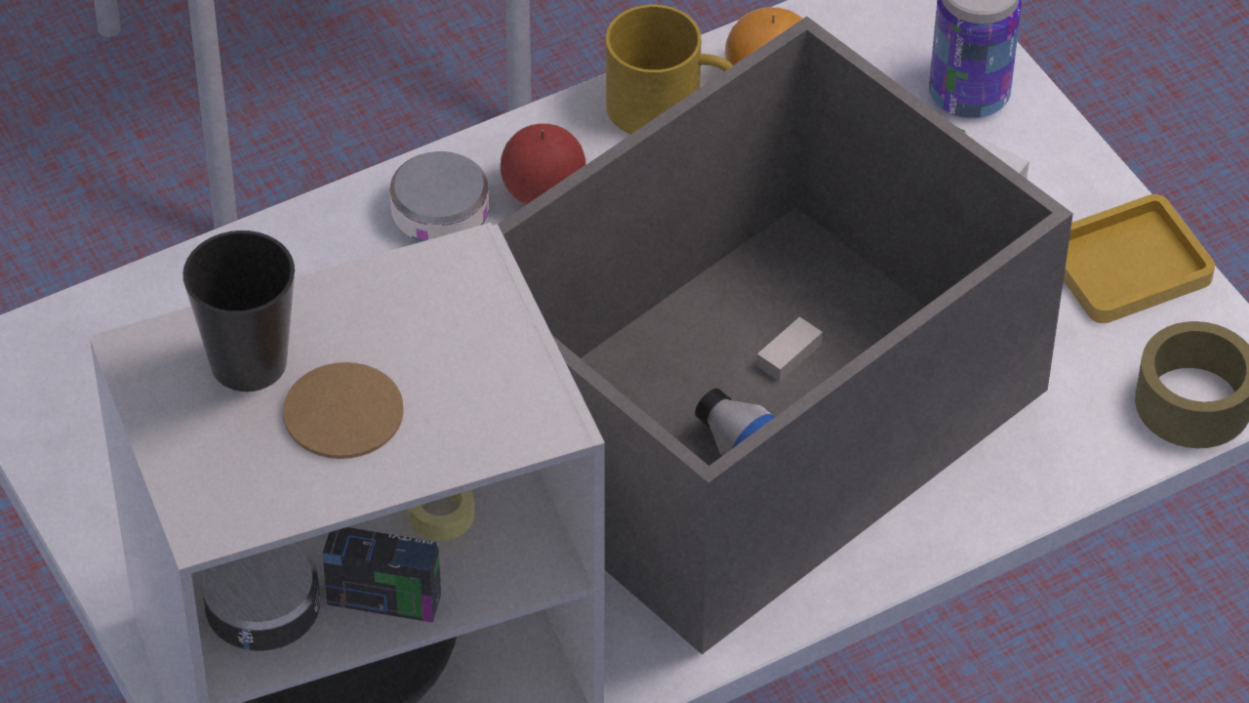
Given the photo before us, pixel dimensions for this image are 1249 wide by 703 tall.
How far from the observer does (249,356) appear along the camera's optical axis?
2656mm

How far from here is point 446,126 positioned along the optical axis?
452.2cm

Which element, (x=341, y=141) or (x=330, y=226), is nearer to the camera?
(x=330, y=226)

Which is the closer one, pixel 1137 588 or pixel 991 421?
pixel 991 421

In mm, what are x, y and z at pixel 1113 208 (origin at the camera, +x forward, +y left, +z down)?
(3255, -424, -124)

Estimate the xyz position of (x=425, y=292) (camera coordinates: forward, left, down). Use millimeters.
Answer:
(2755, 146, -43)

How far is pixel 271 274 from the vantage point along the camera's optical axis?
2.677 metres

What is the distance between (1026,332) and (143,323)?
74.4cm

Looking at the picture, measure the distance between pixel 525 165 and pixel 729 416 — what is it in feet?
1.046

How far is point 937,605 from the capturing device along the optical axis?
4.066 m

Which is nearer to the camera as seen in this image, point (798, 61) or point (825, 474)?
point (825, 474)

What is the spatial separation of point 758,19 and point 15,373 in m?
0.722

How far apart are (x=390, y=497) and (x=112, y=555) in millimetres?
472

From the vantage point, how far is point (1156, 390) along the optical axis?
10.116 ft

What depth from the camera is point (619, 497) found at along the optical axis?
2929 millimetres

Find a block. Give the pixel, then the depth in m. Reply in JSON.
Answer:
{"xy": [789, 349], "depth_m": 3.147}

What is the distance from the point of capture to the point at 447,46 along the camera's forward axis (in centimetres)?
460.9

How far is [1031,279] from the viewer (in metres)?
2.995
